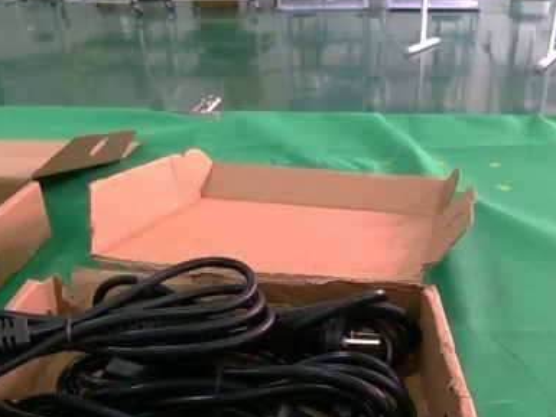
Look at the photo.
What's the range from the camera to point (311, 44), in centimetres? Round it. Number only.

381

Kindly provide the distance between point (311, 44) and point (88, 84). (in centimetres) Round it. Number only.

139

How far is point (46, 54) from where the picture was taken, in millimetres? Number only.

4073

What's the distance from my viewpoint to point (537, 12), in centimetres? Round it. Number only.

409

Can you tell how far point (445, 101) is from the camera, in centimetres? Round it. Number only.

274

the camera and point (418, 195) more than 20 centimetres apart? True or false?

true

